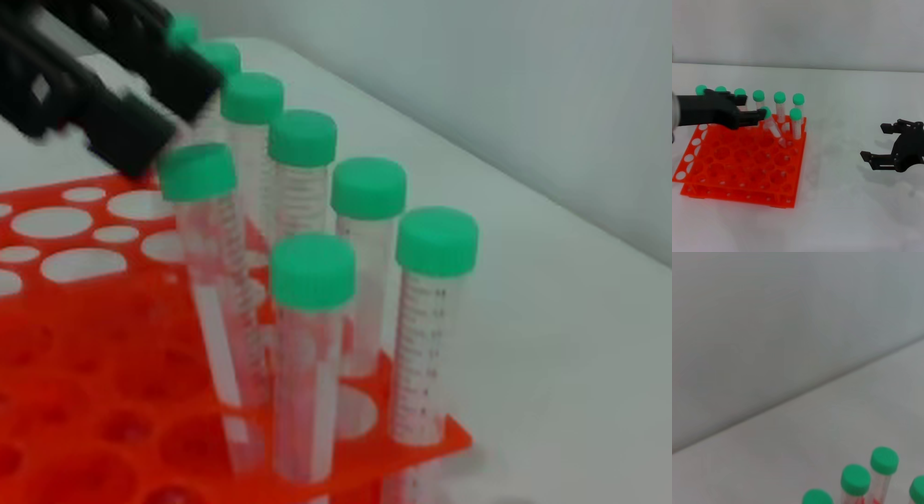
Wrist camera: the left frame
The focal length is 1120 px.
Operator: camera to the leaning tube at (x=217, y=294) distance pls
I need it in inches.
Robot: 13.6in.
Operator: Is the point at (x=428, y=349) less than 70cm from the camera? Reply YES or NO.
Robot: YES.
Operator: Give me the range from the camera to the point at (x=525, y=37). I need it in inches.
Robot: 24.3in.
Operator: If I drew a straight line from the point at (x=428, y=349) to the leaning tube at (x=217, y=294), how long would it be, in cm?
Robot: 6.9cm.
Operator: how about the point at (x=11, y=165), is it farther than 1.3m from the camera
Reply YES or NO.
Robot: NO.
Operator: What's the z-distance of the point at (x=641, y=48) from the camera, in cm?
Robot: 55.4cm.
